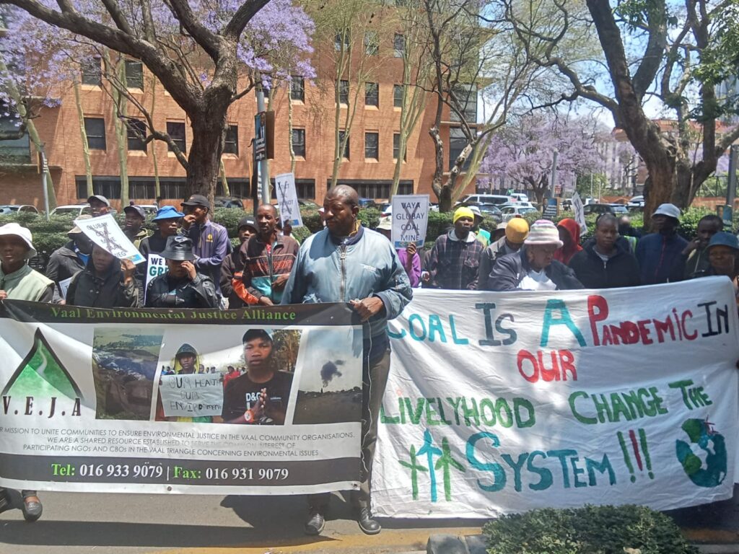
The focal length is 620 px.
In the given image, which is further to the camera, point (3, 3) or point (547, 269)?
point (3, 3)

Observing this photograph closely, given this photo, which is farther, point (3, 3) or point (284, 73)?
point (284, 73)

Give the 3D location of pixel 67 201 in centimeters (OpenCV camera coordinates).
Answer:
(-1694, -423, 3475)

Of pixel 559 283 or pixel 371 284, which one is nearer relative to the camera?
pixel 371 284

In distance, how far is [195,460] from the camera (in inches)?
136

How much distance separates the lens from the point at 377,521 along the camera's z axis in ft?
11.9

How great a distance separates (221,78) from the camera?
30.3ft

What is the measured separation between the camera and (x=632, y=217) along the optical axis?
21344 mm

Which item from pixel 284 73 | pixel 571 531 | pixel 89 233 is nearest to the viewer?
pixel 571 531

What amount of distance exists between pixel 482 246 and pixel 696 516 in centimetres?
347

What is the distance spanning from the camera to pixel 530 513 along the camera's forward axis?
3.08m

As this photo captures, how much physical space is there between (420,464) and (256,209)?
124 inches

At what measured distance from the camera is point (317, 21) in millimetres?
26359

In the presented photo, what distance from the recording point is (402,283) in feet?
12.0

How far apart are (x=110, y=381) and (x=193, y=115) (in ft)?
22.8

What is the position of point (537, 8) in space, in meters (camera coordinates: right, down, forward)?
(4.71, -7.54, 17.38)

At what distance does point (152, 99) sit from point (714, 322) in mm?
31963

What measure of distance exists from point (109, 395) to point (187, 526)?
0.89 metres

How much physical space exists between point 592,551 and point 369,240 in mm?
1937

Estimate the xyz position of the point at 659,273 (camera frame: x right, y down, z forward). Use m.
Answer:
(2.72, -0.03, 5.82)

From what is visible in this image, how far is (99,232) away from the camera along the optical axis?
4.21m

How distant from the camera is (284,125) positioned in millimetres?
37406

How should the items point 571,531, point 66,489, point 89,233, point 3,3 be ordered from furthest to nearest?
point 3,3
point 89,233
point 66,489
point 571,531
